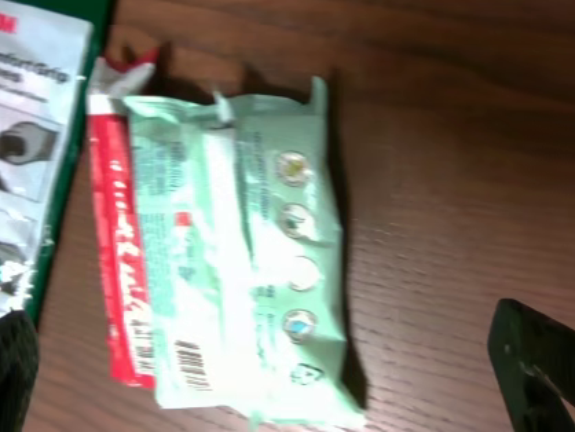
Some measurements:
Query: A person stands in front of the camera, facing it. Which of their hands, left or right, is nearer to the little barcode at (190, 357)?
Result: Right.
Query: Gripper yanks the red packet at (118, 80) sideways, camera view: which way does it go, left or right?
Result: Right.
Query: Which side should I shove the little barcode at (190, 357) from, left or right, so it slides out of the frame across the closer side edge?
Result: Right.
